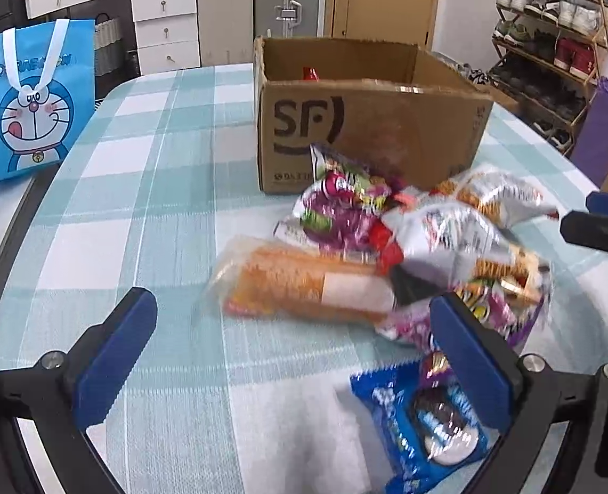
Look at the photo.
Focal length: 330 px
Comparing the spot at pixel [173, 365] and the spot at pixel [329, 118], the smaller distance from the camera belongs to the spot at pixel [173, 365].
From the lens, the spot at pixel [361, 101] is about 275 mm away.
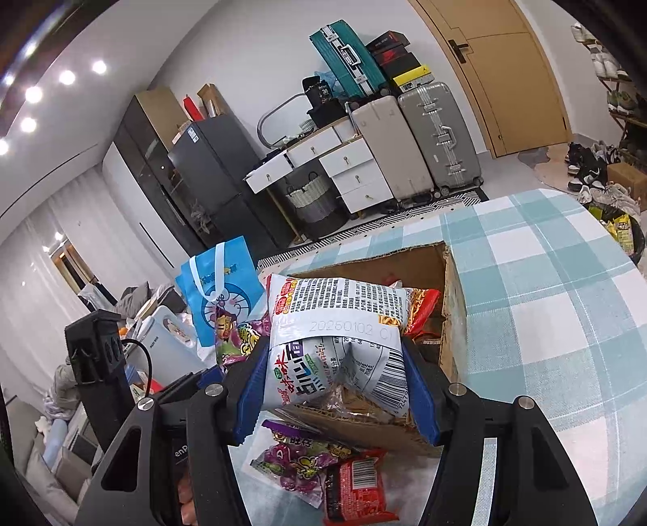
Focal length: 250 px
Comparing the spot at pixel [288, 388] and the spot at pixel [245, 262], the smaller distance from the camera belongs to the spot at pixel [288, 388].
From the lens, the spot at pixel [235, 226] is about 2419 mm away.
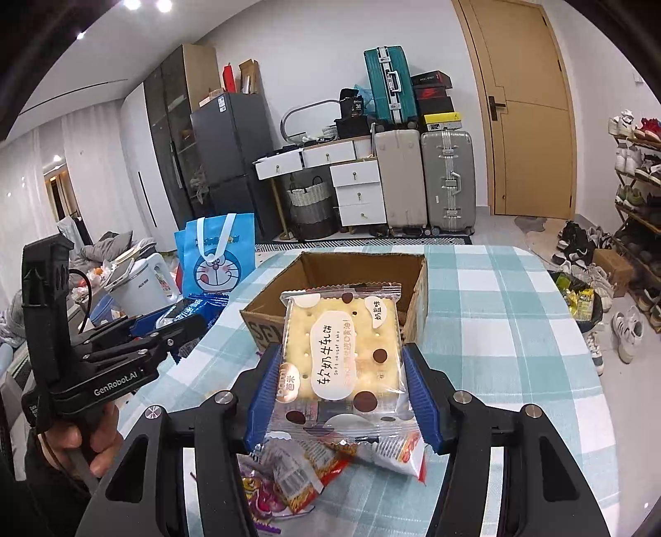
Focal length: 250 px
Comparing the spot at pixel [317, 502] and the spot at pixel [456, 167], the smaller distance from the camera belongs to the spot at pixel [317, 502].
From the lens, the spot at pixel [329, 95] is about 2150 mm away.
